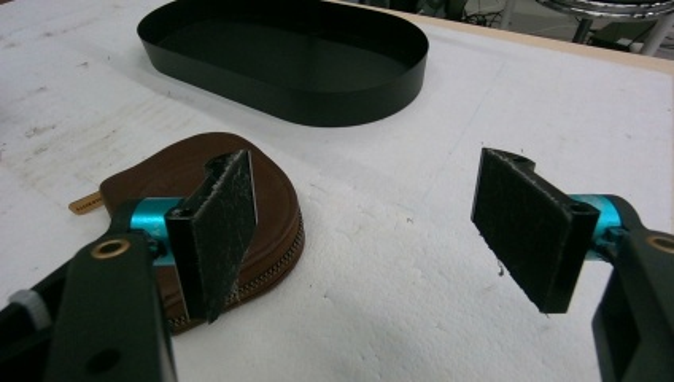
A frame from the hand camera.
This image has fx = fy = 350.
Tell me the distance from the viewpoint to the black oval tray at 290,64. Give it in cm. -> 32.4 centimeters
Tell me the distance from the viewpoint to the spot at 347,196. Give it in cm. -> 20.6 centimeters
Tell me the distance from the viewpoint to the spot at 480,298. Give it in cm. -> 15.8 centimeters
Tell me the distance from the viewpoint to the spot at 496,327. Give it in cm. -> 14.9 centimeters
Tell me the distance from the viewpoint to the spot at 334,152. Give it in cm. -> 23.4 centimeters
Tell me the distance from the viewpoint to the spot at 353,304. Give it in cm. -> 15.9 centimeters
